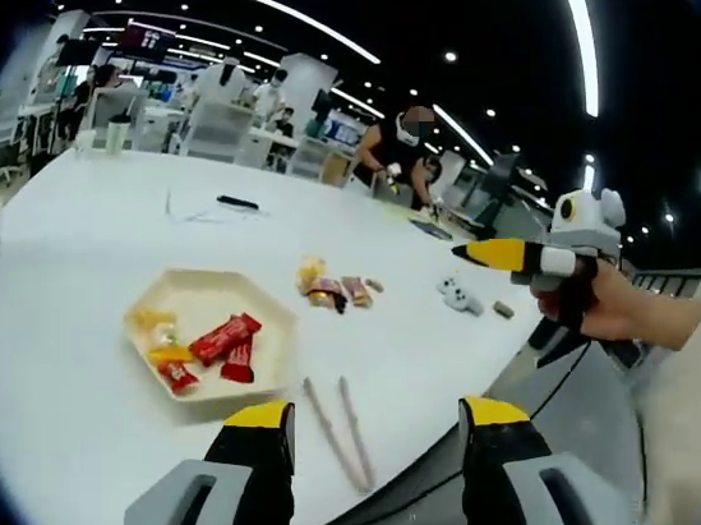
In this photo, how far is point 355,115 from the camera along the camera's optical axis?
16.616ft

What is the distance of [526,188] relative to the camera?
14.681ft

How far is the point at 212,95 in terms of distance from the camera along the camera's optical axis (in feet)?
5.719

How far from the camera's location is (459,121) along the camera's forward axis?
4.570 m

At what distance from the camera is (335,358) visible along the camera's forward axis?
13.72 inches

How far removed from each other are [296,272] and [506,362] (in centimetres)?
50.6

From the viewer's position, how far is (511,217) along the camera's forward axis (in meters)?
4.706

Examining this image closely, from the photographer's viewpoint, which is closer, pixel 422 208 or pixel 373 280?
pixel 373 280

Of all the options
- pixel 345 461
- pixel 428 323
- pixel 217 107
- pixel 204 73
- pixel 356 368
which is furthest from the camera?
pixel 204 73

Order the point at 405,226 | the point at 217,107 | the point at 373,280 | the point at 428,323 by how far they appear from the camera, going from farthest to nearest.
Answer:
the point at 217,107 → the point at 405,226 → the point at 373,280 → the point at 428,323

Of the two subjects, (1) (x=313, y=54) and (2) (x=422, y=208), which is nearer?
(2) (x=422, y=208)

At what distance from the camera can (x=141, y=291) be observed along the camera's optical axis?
0.931ft

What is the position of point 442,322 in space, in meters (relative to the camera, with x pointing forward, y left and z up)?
(0.572, -0.205, -0.134)

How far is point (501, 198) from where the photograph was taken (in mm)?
1877

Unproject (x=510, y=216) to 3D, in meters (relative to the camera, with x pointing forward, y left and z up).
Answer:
(4.730, -3.192, 0.969)

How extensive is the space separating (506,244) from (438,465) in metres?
0.280

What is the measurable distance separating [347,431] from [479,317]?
56.7 cm

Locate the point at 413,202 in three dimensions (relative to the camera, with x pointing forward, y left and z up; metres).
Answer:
(1.858, -0.439, 0.430)

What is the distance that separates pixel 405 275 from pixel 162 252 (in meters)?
0.585

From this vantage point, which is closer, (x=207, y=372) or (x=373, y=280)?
(x=207, y=372)

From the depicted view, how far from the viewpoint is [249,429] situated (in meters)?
0.077

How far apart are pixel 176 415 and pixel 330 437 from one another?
0.157 meters

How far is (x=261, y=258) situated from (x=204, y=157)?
1596 millimetres
